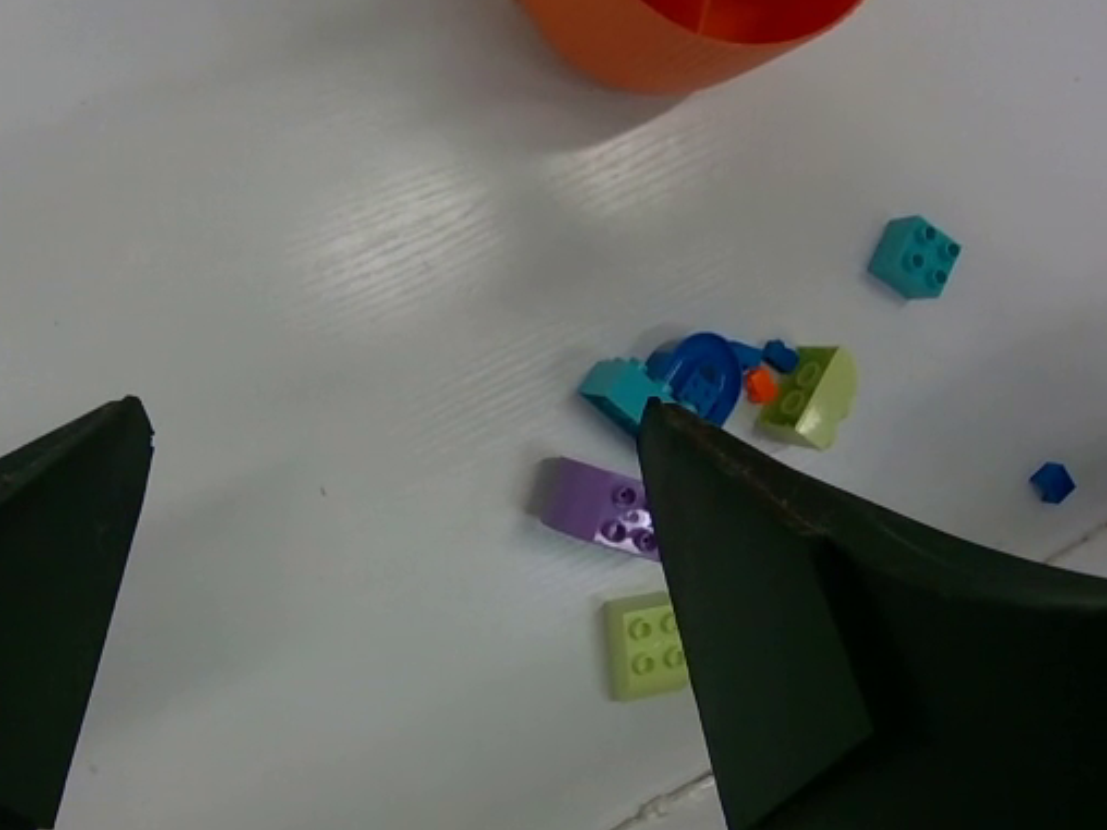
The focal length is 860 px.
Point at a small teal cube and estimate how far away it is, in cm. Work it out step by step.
Pixel: (916, 258)
Edge pixels: (893, 290), (935, 226)
Span in pixels = sqrt((935 - 893)^2 + (290 - 226)^2) = 77 px
Physical span ≈ 3.7 cm
Distance = focal length * physical span / span in pixels = 860 * 3.7 / 77 = 41.3 cm
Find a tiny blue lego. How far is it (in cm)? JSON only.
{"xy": [1053, 482], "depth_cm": 45.9}
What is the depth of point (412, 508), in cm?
38.5
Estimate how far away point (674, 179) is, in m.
0.421
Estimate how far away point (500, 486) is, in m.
0.395
